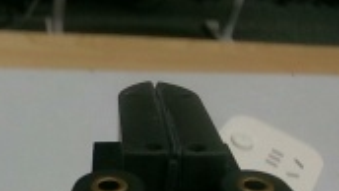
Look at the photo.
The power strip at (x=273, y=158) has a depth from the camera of 27.9 centimetres.
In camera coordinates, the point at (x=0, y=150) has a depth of 27.4 centimetres.
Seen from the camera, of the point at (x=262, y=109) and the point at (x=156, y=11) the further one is the point at (x=156, y=11).
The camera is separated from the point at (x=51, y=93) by 34.2 centimetres.
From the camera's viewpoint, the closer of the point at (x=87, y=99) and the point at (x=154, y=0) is the point at (x=87, y=99).
